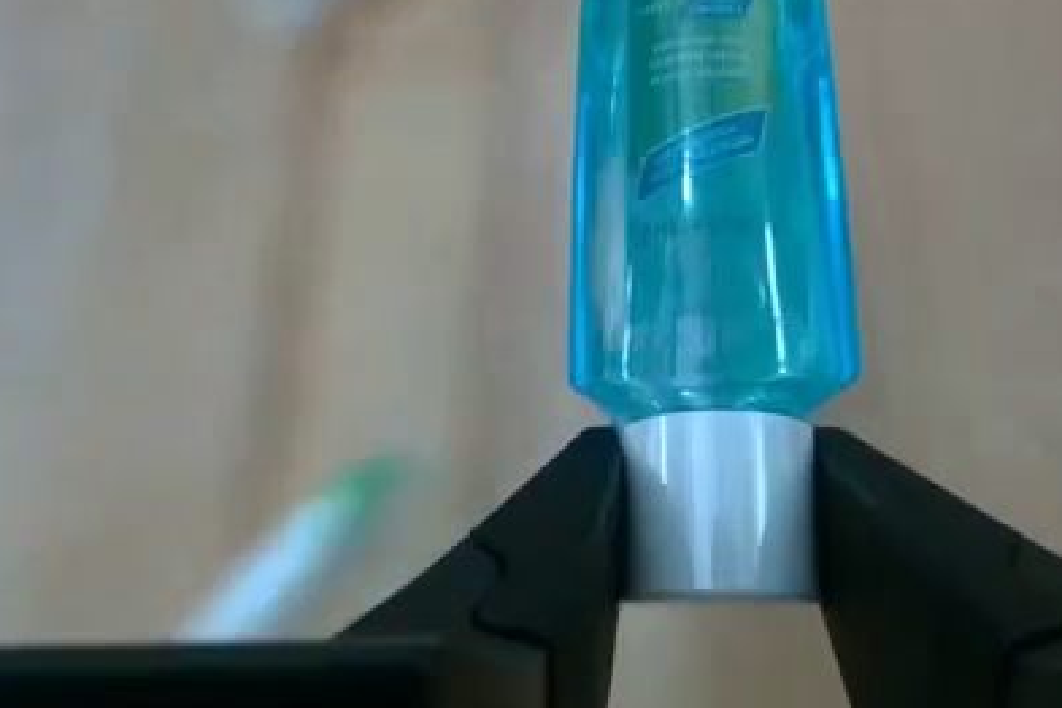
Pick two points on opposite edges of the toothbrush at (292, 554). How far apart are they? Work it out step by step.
True size ≈ 1.7 cm
Endpoints: (269, 532), (328, 587)
Size in pixels = √((328 − 269)² + (587 − 532)²) = 81 px
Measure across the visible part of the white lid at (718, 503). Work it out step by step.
True size ≈ 1.9 cm
Endpoints: (716, 411), (720, 595)
Size in pixels = √((720 − 716)² + (595 − 411)²) = 184 px
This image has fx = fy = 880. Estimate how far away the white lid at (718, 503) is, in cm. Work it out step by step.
Depth = focal length × true size / size in pixels = 880 × 1.9 / 184 = 9.1 cm
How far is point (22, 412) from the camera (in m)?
0.194
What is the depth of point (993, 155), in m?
0.179
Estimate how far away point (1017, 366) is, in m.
0.163
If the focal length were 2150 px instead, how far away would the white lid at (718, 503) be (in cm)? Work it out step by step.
Depth = focal length × true size / size in pixels = 2150 × 1.9 / 184 = 22.2 cm
